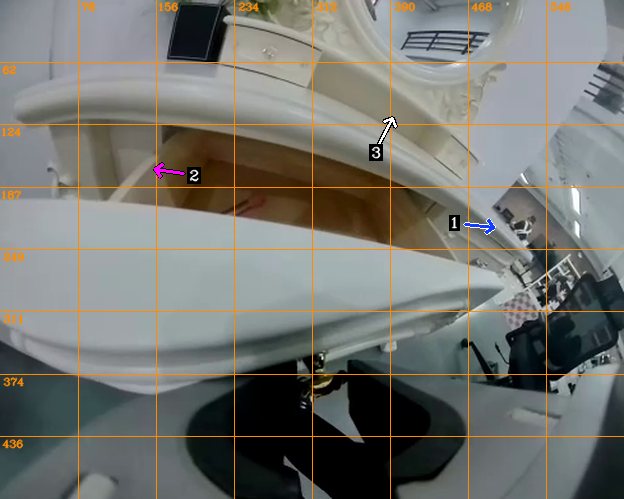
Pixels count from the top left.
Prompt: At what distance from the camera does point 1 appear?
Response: 254 mm

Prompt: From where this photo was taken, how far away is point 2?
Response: 127 mm

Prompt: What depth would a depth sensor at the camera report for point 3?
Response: 462 mm

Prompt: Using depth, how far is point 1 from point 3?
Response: 398 mm

